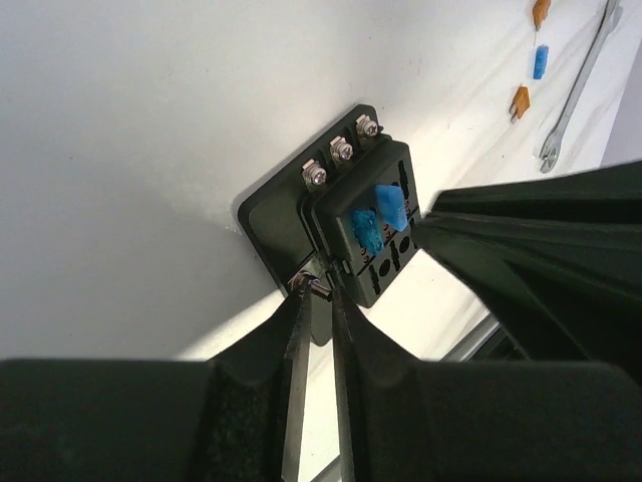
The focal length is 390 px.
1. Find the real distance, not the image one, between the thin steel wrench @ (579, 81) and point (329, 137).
About 31.9 cm
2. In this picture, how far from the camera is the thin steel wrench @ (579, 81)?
About 34.3 cm
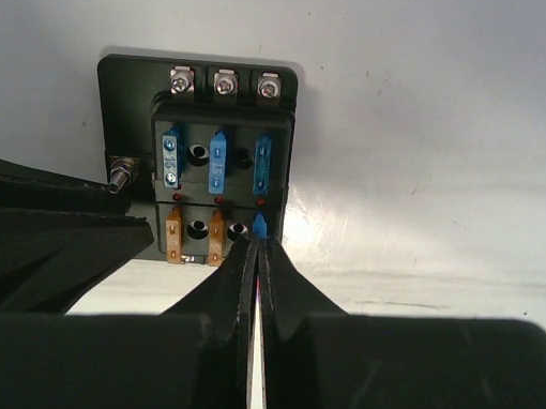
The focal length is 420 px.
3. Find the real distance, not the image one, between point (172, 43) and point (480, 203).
About 13.5 cm
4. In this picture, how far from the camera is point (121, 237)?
About 14.3 cm
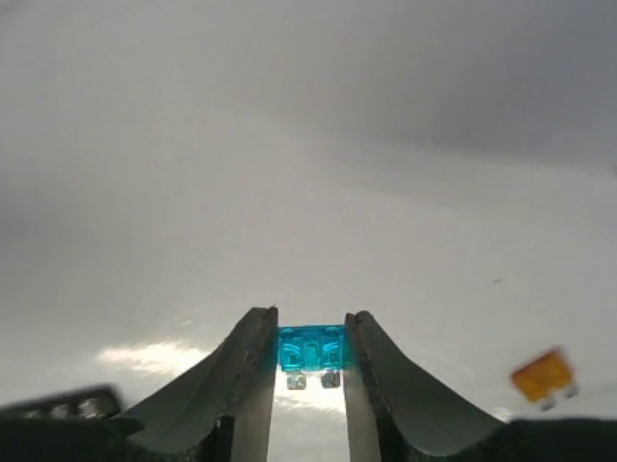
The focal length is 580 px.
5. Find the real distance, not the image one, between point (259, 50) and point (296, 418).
About 14.4 cm
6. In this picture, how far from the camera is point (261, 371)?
About 10.2 cm
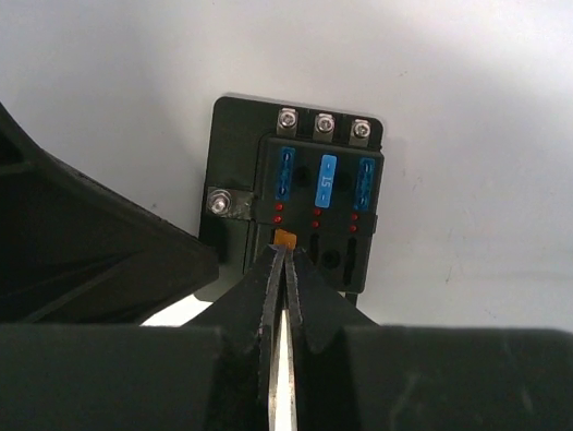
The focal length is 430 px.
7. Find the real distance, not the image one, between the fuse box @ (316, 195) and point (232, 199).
About 3.6 cm
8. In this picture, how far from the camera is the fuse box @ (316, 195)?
About 16.6 cm
